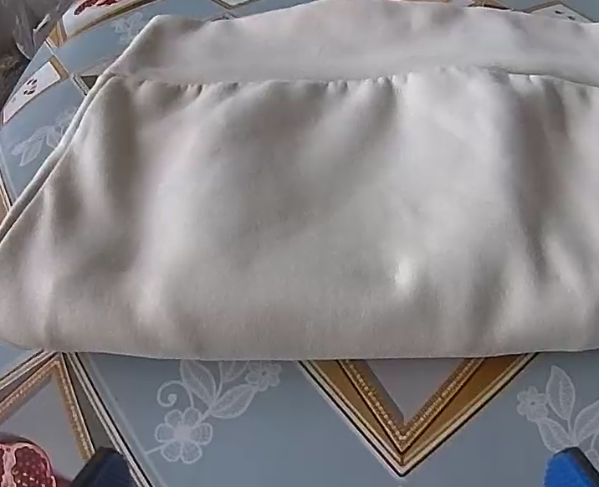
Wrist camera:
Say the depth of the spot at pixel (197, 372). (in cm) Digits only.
19.5
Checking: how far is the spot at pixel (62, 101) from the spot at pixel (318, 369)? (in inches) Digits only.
10.5
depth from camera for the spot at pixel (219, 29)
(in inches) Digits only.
12.7
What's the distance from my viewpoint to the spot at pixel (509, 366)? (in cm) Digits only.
18.8
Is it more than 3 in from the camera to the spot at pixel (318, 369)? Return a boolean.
true
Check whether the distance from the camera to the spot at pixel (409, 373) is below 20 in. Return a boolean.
true
